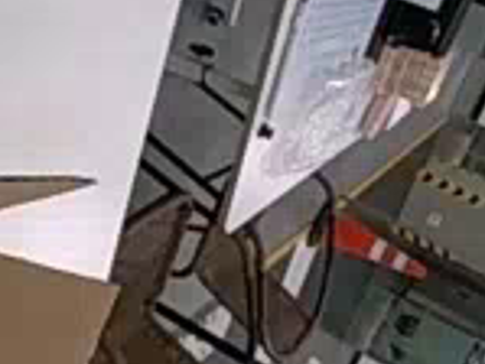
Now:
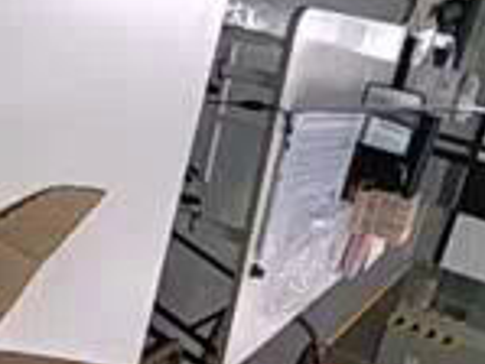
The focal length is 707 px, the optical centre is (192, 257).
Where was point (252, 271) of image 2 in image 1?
[260, 130]
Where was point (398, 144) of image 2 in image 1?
out of view
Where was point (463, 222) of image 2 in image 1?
out of view
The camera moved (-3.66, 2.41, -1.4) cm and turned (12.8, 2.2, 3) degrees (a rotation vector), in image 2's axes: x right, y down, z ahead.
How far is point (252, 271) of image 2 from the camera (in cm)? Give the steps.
Same point in image 1: (260, 130)
Lens distortion: small
Corrected for the turn = (260, 130) rotated by (-12.8, -2.2, -3) degrees = (229, 287)
Disparity in x = 229 - 252 = -23 px
Pixels from centre = 229 - 192 = 37 px
Depth = (focal length * move right - pixels from centre * move ahead) / disparity = (707 * (-3.66) - 37 * (-1.4)) / (-23) = (-2587.62 - (-51.8)) / (-23) = -2535.82 / (-23) = 110.3 cm
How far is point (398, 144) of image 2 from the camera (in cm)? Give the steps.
Same point in image 1: out of view, so can't triangulate
Depth ≈ 139.8 cm
